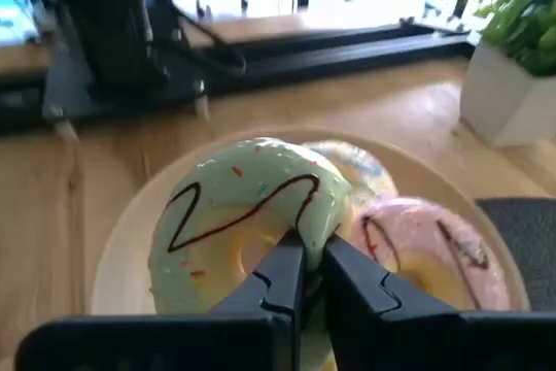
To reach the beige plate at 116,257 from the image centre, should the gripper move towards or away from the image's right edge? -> Away from
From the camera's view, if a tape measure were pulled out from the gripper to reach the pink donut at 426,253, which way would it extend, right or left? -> Right
